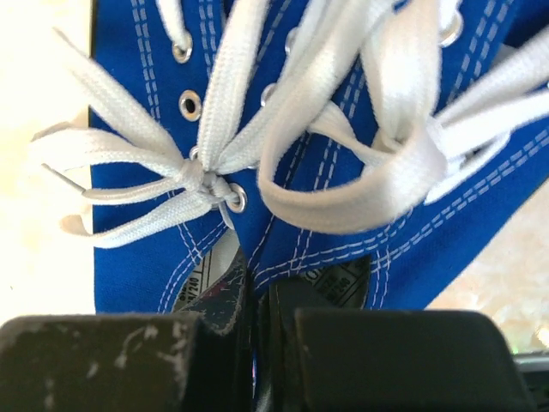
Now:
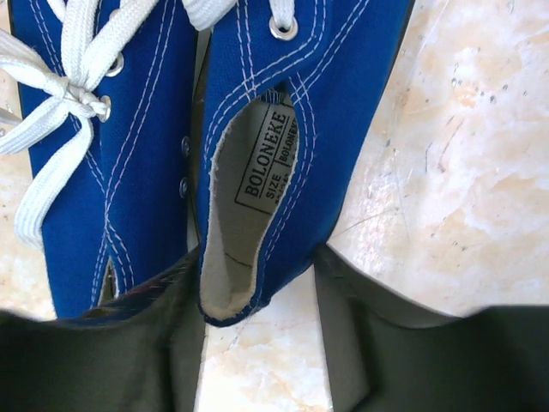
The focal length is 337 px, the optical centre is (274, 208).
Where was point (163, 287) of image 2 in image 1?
on the gripper
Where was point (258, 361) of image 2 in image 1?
hidden
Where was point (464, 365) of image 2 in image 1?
on the gripper
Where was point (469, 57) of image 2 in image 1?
out of view
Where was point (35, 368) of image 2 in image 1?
on the gripper
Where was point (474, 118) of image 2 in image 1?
out of view
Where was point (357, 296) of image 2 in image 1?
on the gripper
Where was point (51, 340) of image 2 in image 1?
on the gripper
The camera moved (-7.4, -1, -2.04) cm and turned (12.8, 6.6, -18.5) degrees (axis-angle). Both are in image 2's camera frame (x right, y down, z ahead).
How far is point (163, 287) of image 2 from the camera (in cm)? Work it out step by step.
Same point in image 1: it moves with the camera, so can't triangulate
Depth ≈ 9.4 cm
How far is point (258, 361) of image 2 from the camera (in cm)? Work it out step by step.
Same point in image 1: hidden, so can't triangulate
Depth ≈ 19.0 cm
